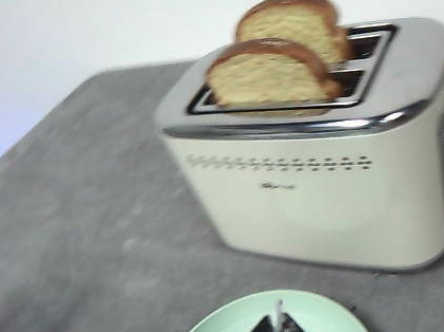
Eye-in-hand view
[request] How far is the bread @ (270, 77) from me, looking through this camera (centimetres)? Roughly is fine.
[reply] 37 cm
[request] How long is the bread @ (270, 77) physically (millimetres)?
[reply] 99 mm
